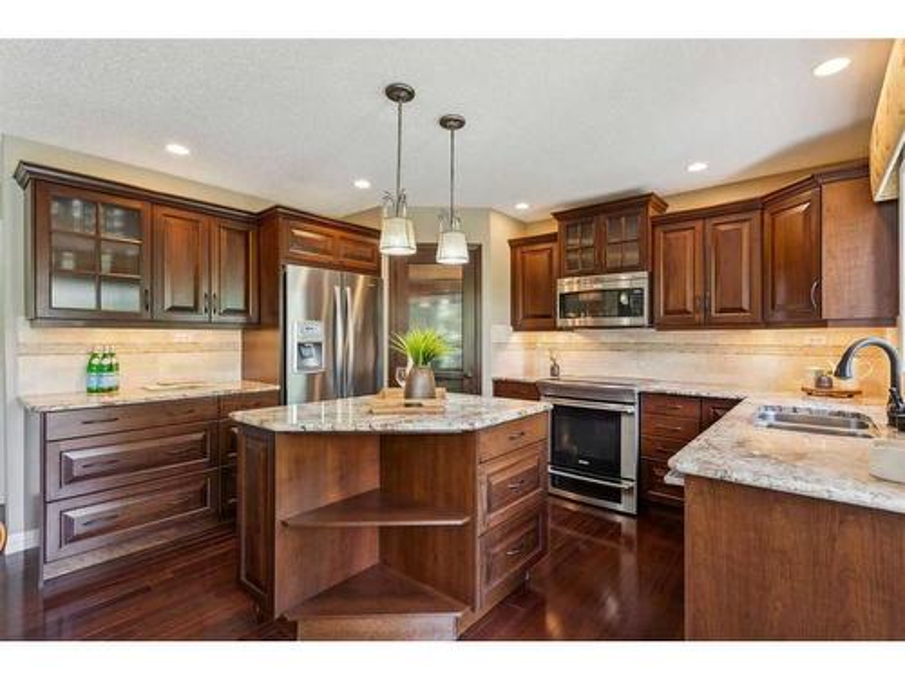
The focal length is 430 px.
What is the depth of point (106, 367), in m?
2.844
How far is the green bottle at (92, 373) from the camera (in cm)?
280.6
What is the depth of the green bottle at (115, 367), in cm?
289.5
